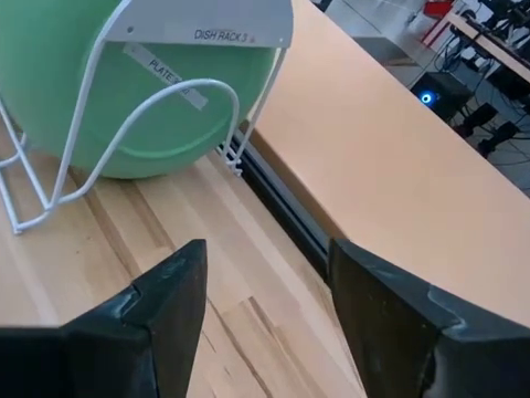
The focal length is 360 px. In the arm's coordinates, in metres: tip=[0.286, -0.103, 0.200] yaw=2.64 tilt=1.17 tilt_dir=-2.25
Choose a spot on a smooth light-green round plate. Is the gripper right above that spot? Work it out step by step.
Smooth light-green round plate: at (42, 29)
Going straight down, the gripper lands: below the image
Error right in the image ≈ -0.120 m
Error up in the image ≈ 0.156 m
Image right, in the arm's axes = (cos(yaw), sin(yaw)) = (cos(2.64), sin(2.64)) = (-0.877, 0.481)
Image up, in the arm's axes = (-sin(yaw), cos(yaw)) = (-0.481, -0.877)
Move = error right × image right + error up × image up = -0.120 × (-0.877, 0.481) + 0.156 × (-0.481, -0.877) = (0.030, -0.195) m
Goal = tip + move = (0.286, -0.103) + (0.030, -0.195) = (0.316, -0.298) m
Length of the move = √(0.030² + (-0.195)²) = 0.197 m
Lined up (within 0.02 m)? 0.197 ≥ 0.02, so no
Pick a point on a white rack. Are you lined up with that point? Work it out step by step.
White rack: at (211, 22)
Going straight down, the gripper lands: below the image
Error right in the image ≈ -0.025 m
Error up in the image ≈ 0.194 m
Image right, in the arm's axes = (cos(yaw), sin(yaw)) = (cos(2.64), sin(2.64)) = (-0.877, 0.481)
Image up, in the arm's axes = (-sin(yaw), cos(yaw)) = (-0.481, -0.877)
Move = error right × image right + error up × image up = -0.025 × (-0.877, 0.481) + 0.194 × (-0.481, -0.877) = (-0.071, -0.182) m
Goal = tip + move = (0.286, -0.103) + (-0.071, -0.182) = (0.215, -0.285) m
Length of the move = √((-0.071)² + (-0.182)²) = 0.195 m
Lined up (within 0.02 m)? 0.195 ≥ 0.02, so no
